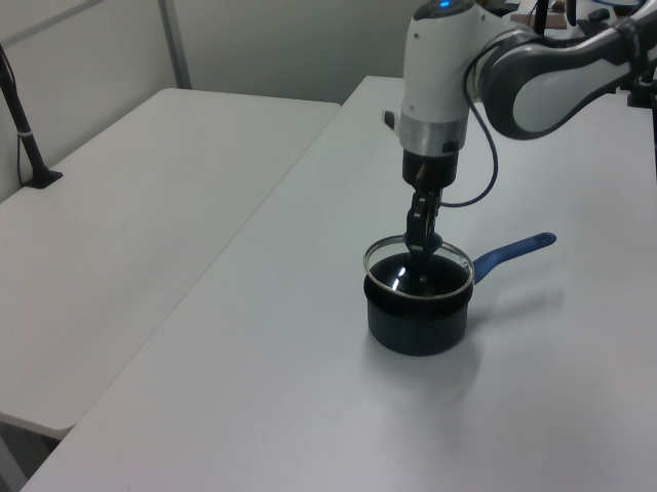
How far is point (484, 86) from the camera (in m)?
0.721
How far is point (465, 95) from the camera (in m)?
0.776
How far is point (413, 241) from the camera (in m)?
0.868
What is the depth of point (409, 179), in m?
0.845
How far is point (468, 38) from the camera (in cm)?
72.2
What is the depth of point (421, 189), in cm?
83.9
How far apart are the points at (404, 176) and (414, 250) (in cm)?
11.2
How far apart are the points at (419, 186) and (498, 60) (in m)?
0.197
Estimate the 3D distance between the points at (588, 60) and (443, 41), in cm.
15.8
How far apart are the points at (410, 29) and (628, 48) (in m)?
0.240
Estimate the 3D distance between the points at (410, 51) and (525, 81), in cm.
14.9
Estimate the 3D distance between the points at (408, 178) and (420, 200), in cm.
3.4
